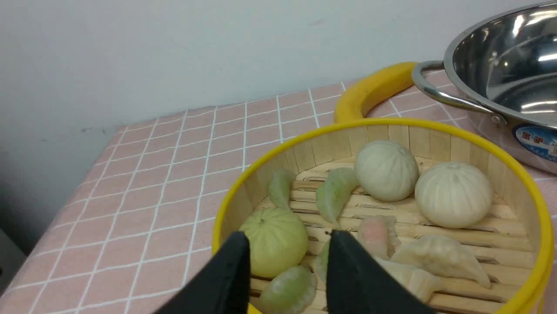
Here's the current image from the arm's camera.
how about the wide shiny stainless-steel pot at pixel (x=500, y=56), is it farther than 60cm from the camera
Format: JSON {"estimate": false}
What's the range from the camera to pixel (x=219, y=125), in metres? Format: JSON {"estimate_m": 0.532}
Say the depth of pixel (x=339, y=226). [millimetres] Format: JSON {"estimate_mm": 313}
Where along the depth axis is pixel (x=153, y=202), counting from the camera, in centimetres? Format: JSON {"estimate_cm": 41.8}
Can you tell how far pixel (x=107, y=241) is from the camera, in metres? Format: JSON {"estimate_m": 0.380}
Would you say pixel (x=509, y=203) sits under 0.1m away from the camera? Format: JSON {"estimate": false}
